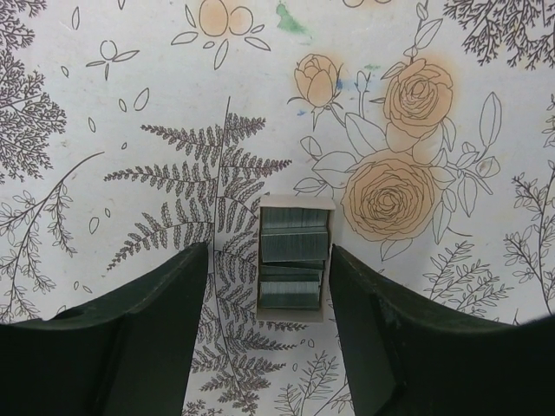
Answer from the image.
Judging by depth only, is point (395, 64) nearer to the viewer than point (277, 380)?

yes

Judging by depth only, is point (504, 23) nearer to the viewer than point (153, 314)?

no

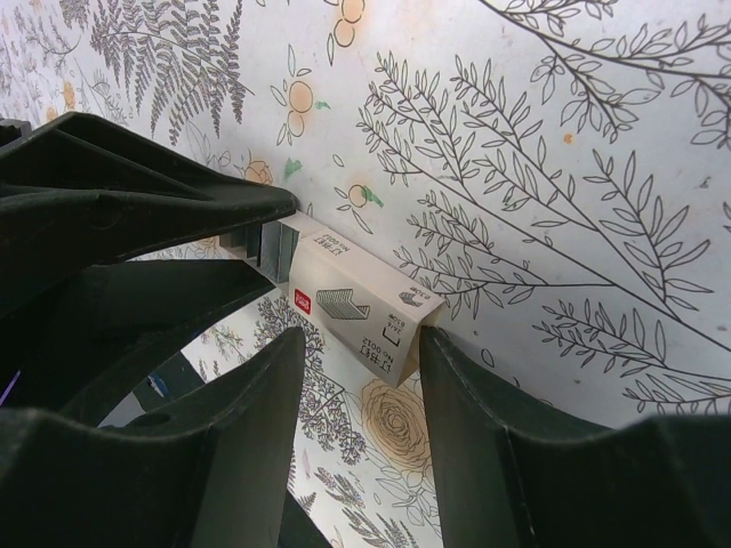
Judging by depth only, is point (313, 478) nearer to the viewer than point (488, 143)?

no

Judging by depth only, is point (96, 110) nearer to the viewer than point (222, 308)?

no

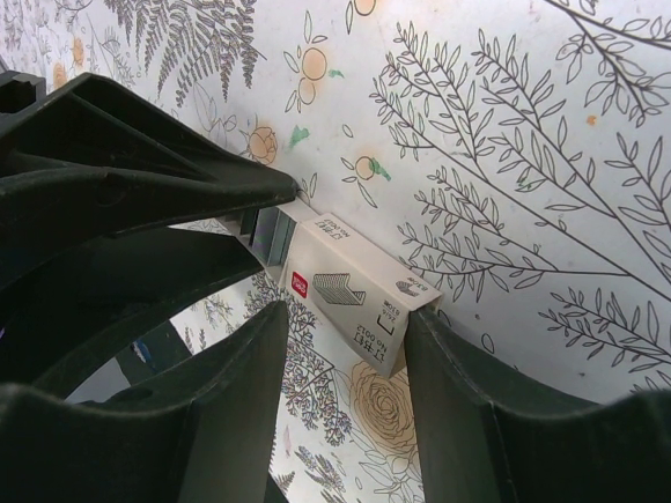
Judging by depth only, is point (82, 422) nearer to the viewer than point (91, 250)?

yes

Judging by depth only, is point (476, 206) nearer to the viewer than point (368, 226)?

yes

